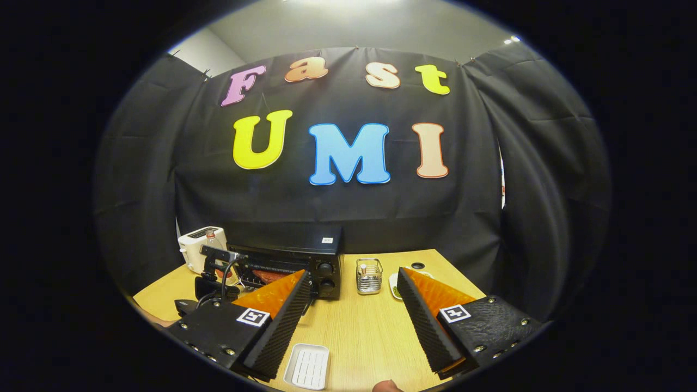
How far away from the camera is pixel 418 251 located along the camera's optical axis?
0.744 metres

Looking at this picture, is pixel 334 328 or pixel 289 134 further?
pixel 289 134

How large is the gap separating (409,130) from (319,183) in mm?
497

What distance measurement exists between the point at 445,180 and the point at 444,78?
725 mm

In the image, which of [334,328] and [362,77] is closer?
[334,328]

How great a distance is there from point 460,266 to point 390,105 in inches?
39.12

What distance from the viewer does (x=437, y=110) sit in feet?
2.323

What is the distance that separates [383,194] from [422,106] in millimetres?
545

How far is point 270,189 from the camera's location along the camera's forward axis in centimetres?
75.5

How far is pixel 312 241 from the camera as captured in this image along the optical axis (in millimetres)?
481

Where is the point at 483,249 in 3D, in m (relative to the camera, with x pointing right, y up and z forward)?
(0.716, -0.303, 0.703)

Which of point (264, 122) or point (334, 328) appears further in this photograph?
point (264, 122)

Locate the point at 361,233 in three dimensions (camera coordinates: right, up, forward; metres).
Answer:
(0.049, -0.174, 0.764)

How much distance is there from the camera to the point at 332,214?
2.495 feet

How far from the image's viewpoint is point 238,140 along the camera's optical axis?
726 mm

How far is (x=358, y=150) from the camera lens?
0.732m

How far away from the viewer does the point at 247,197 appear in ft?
2.484

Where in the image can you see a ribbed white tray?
(308, 365)
